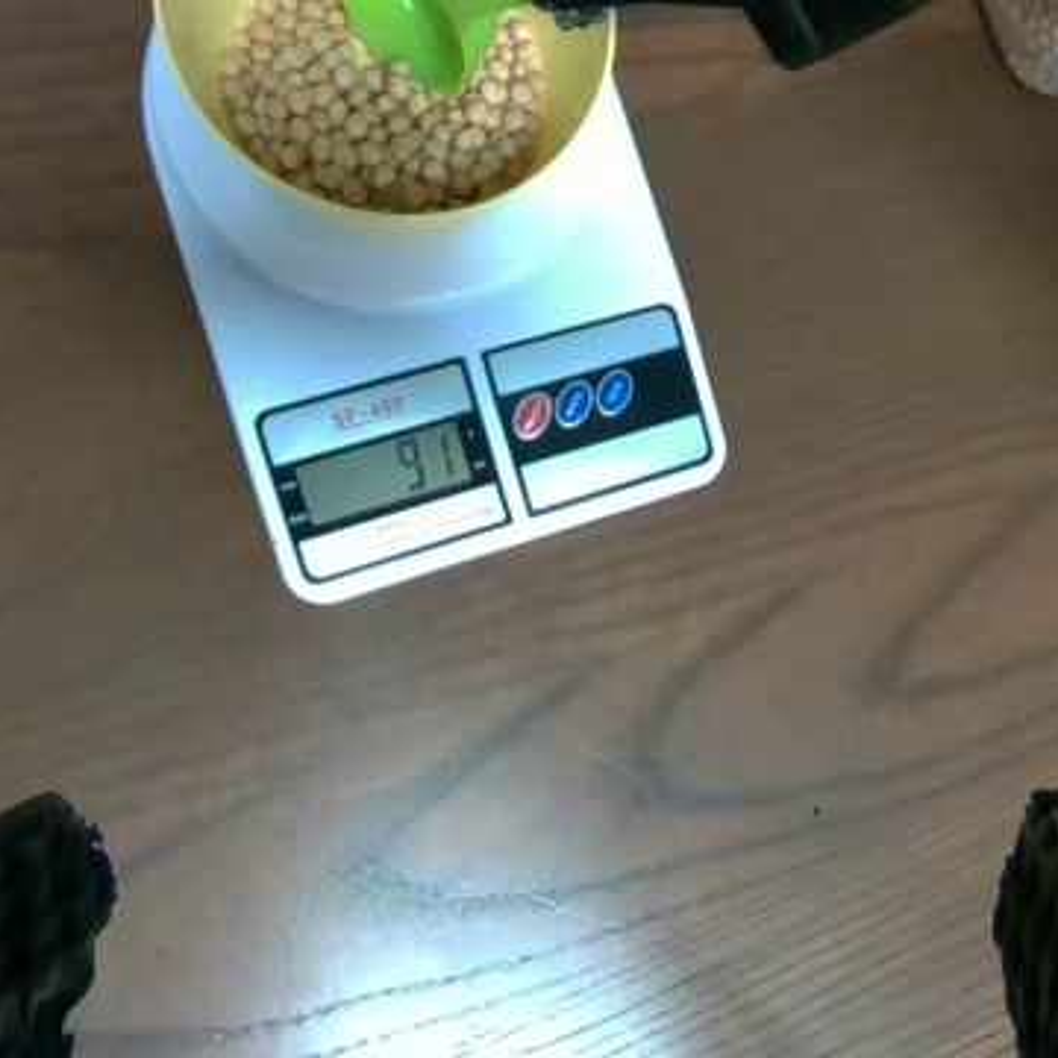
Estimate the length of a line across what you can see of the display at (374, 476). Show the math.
True size ≈ 5.0 cm
Edges: (307, 496), (462, 450)
Apparent size = √((462 − 307)² + (496 − 450)²) = 162 px
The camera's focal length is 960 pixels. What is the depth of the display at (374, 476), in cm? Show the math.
Depth = focal length × true size / apparent size = 960 × 5.0 / 162 = 29.6 cm
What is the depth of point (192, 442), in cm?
30.7
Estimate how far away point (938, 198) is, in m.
0.373
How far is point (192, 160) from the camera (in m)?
0.254
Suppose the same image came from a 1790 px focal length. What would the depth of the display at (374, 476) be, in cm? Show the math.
Depth = focal length × true size / apparent size = 1790 × 5.0 / 162 = 55.2 cm
